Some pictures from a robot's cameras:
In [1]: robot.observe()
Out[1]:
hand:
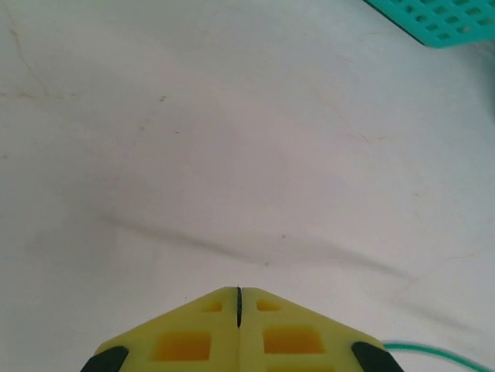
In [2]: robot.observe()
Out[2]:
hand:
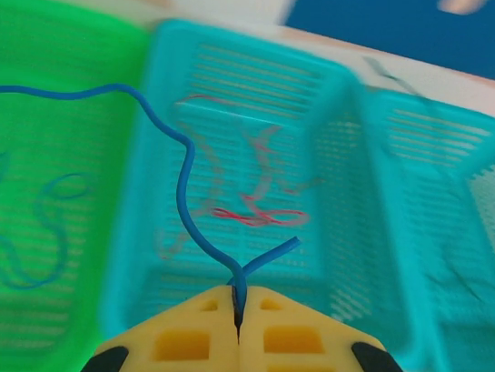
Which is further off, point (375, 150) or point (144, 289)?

Point (375, 150)

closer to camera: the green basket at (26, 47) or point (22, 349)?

Point (22, 349)

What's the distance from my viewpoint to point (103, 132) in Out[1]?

15.3 centimeters

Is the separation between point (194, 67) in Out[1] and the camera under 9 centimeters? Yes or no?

No

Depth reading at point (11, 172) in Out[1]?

13.6 centimeters

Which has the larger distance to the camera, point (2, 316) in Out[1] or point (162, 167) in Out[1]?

Point (162, 167) in Out[1]

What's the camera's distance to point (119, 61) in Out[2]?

40.2 centimeters

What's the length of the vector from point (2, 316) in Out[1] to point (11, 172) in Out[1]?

5.4 centimeters

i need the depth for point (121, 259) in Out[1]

14.9 centimeters

